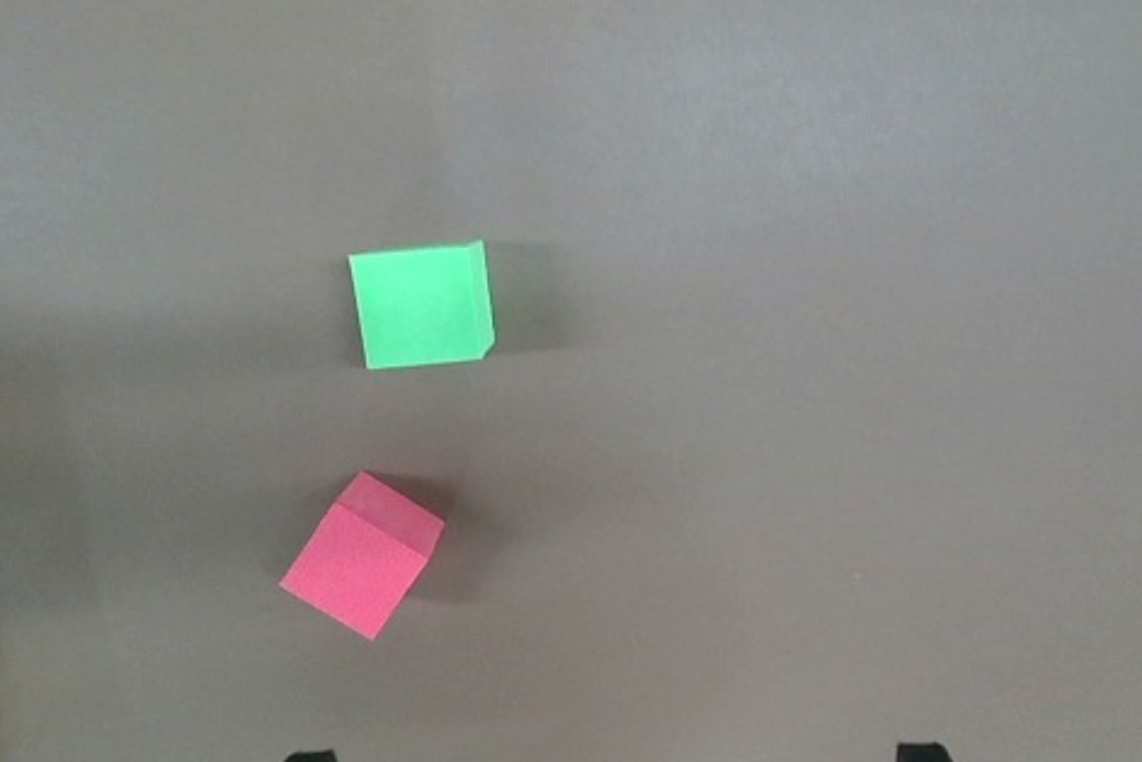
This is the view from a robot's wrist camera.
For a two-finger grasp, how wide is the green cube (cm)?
approximately 7 cm

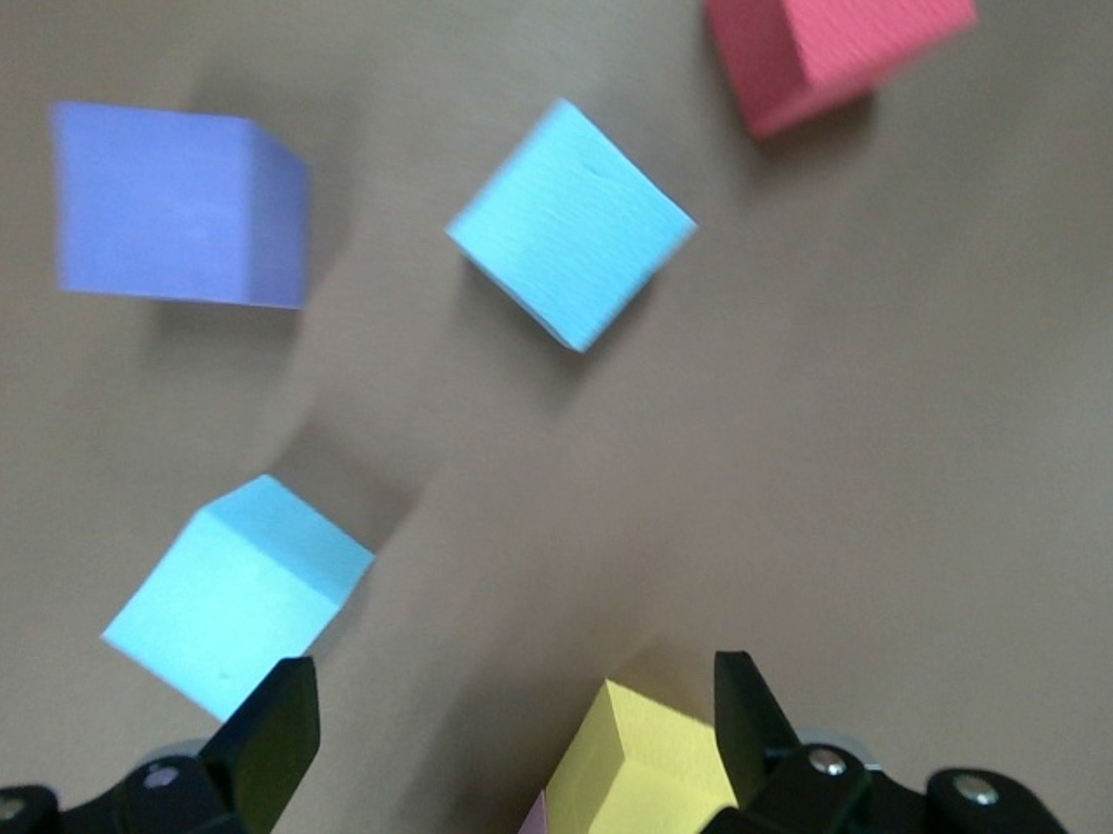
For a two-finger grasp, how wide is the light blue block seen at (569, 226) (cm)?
approximately 6 cm

